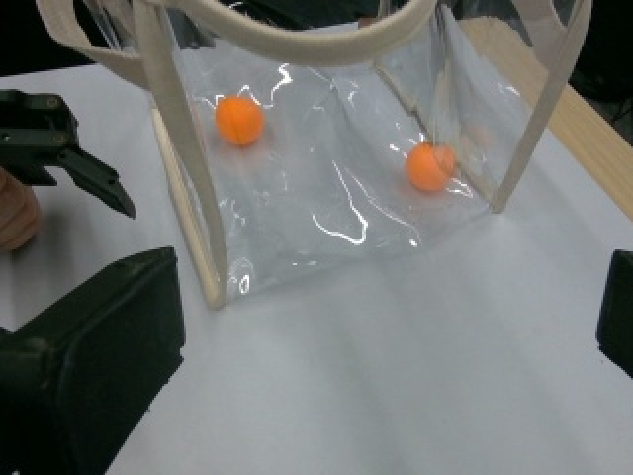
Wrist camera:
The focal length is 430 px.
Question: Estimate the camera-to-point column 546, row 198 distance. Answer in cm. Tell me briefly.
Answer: That's 35.6 cm.

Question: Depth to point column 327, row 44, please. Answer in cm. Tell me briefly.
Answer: 12.3 cm from the camera.

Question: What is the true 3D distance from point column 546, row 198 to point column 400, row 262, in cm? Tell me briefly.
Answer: Just about 15.1 cm.

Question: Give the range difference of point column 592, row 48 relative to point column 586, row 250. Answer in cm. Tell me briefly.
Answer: Looks like 98.8 cm.

